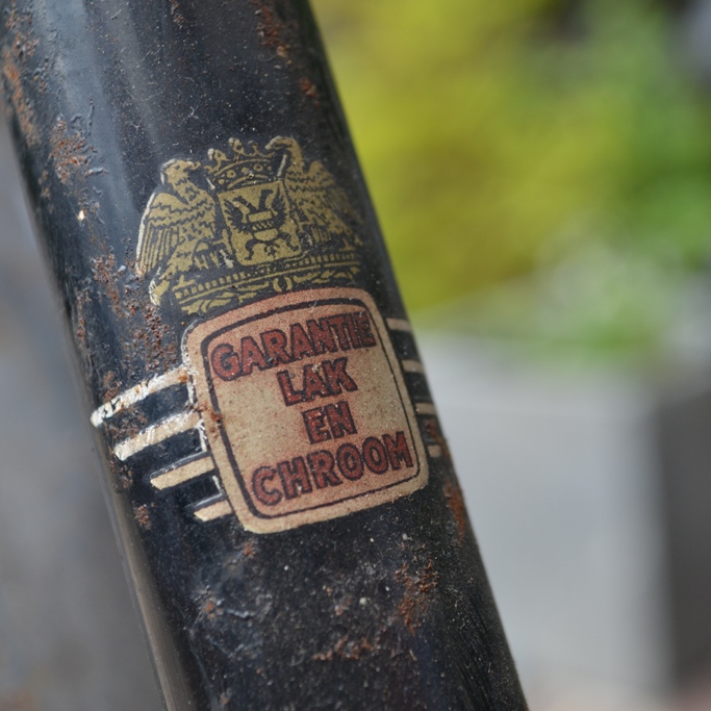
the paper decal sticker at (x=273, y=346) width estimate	1.2 inches
